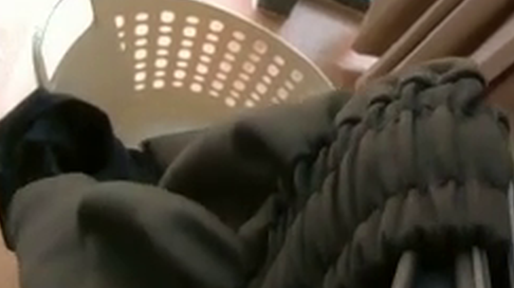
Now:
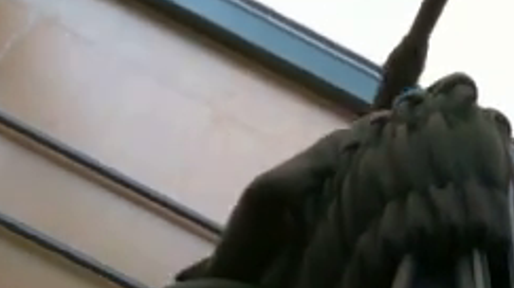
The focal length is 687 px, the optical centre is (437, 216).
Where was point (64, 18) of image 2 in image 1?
out of view
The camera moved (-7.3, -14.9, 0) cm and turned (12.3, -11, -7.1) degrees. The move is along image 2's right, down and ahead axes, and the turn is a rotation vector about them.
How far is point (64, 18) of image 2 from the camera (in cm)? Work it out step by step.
Match in image 1: out of view, so can't triangulate
Depth ≈ 130.5 cm
